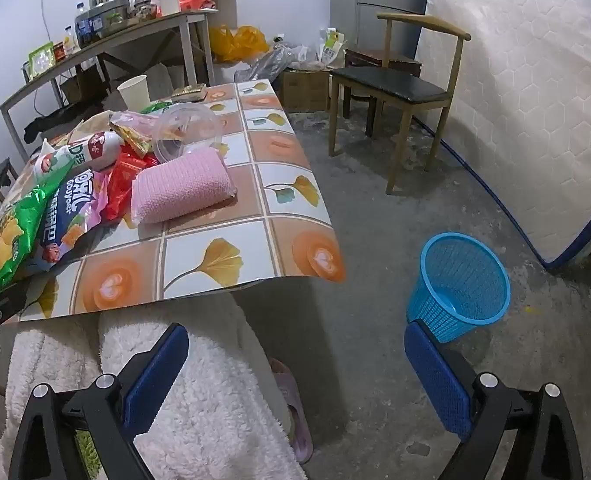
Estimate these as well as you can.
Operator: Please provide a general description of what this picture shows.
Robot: The picture shows an indoor room with a concrete floor, where two gripper arms with blue pads appear in front of a cluttered table, a basket and a chair.
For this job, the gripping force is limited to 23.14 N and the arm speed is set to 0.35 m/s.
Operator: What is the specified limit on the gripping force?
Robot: 23.14 N
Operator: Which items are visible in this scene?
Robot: Table, snack packages, pink bundle, paper cup, clear plastic container, blue basket, chair, slipper
Operator: What depth would a depth sensor at the camera report for the wooden chair at 397,82?
Robot: 835 millimeters from the camera.
Operator: What's the distance from my viewpoint to pixel 221,331?
Robot: Approximately 237 millimeters.
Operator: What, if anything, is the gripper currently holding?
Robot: Nothing
